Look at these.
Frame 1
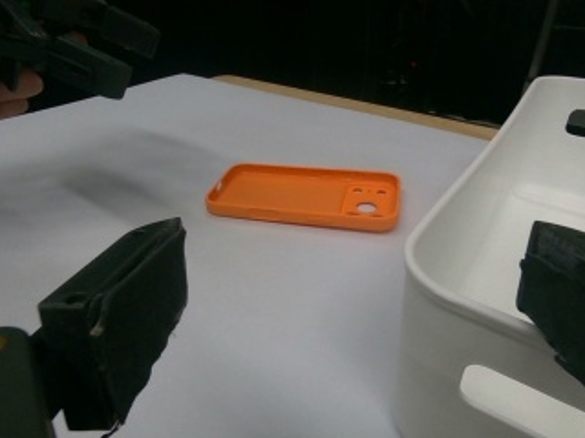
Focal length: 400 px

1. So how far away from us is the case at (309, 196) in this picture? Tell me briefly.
I'd estimate 333 millimeters.
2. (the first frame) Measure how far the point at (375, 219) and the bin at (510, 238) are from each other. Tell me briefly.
It comes to 96 millimeters.
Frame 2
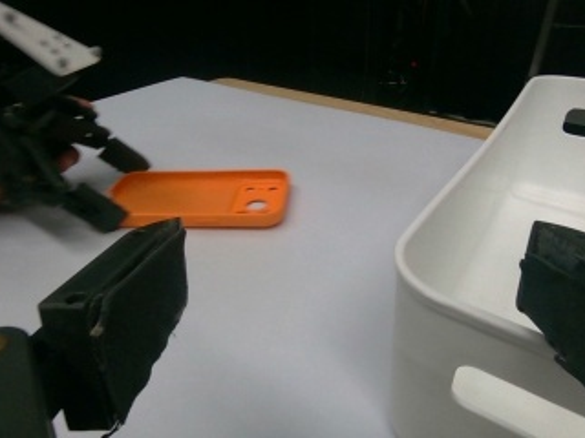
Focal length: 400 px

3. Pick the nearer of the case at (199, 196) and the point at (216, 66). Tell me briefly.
the case at (199, 196)
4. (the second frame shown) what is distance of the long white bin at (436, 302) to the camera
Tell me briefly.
It's about 105 millimeters away.
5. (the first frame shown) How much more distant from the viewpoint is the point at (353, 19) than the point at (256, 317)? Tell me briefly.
Something like 1247 millimeters.
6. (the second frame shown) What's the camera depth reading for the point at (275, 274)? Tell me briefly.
About 259 millimeters from the camera.
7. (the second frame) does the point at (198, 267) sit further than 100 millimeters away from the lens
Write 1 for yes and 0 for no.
1
